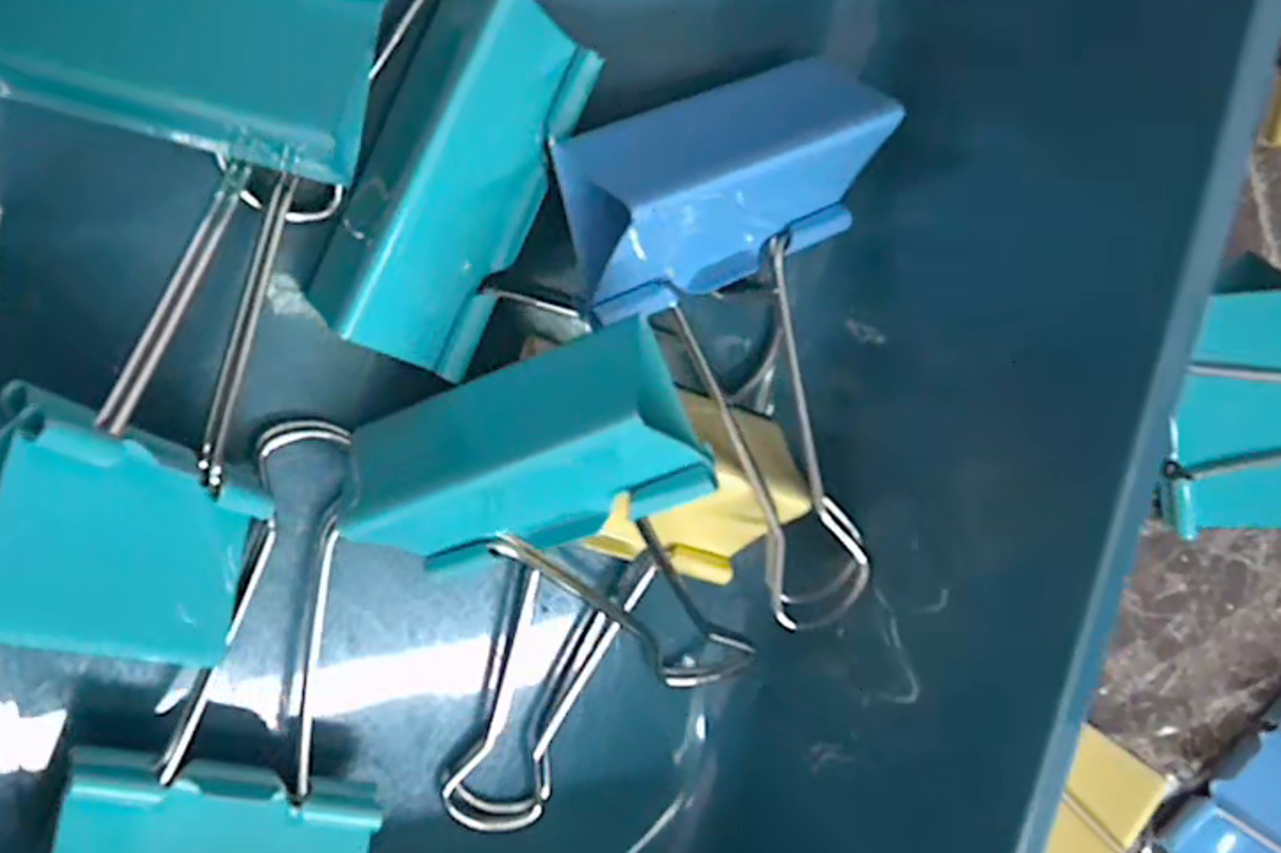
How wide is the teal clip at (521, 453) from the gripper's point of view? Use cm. 2.7 centimetres
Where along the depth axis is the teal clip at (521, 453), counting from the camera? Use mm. 167 millimetres
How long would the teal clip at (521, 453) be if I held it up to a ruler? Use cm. 5.1 centimetres
